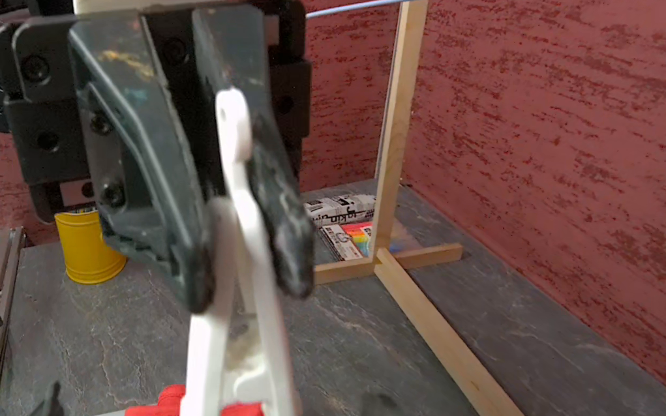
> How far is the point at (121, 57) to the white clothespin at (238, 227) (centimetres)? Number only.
5.2
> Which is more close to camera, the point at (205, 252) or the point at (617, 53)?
point at (205, 252)
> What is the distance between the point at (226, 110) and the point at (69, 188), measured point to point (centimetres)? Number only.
8.6
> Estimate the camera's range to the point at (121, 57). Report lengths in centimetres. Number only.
9.5
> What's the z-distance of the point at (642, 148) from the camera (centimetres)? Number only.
59.5
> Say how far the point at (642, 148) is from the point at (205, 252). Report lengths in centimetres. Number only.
62.9
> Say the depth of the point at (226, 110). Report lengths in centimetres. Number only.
8.5
